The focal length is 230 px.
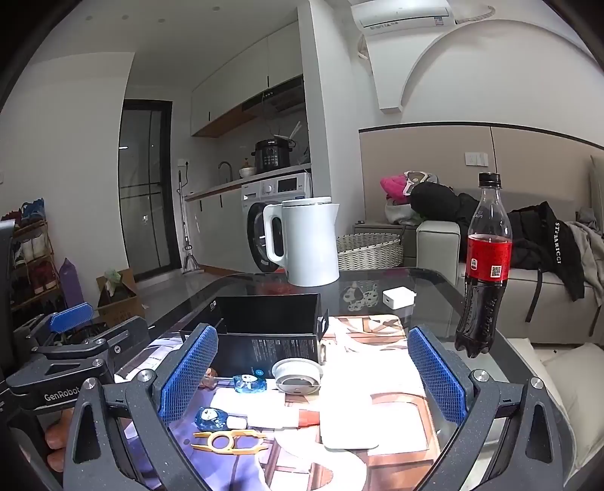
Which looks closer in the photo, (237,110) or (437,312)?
(437,312)

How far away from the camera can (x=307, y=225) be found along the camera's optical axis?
562mm

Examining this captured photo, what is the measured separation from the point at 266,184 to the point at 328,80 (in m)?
0.862

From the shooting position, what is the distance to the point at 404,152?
1476 millimetres

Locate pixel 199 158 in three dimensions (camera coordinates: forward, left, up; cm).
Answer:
(244.0, 142.2, 130.0)

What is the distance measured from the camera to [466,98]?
1082 mm

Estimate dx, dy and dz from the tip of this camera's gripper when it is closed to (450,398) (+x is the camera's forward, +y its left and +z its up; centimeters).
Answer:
(-6.7, -4.9, -1.3)

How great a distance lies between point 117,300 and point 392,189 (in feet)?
6.194

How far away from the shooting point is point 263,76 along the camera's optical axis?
4.987 ft

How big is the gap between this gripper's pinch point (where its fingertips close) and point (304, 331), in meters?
0.241

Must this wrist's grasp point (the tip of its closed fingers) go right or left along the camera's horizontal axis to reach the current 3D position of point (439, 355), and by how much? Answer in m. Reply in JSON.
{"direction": "right", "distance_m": 0.051}

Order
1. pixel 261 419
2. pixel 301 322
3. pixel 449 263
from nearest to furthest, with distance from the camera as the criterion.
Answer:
pixel 261 419 → pixel 301 322 → pixel 449 263

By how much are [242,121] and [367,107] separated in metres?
1.428

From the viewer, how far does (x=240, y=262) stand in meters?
2.051

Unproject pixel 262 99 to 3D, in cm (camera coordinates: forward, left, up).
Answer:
(163.1, 43.6, 142.1)

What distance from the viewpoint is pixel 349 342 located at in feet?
1.094

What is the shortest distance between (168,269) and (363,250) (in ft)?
7.559

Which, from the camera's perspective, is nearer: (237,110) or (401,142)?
(401,142)

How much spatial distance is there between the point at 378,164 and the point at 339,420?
1.750 meters

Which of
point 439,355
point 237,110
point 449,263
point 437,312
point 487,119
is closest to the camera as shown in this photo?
point 439,355

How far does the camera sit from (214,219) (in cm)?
211.6

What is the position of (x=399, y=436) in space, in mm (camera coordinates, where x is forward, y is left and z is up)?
(161, -82, -166)

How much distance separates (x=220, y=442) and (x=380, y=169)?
1.799 metres

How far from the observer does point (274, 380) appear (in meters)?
0.245

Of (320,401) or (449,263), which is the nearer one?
(320,401)

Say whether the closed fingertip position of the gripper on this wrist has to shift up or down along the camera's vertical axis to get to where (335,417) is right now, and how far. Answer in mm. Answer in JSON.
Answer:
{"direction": "down", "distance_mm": 116}

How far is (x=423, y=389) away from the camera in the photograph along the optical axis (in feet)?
0.707
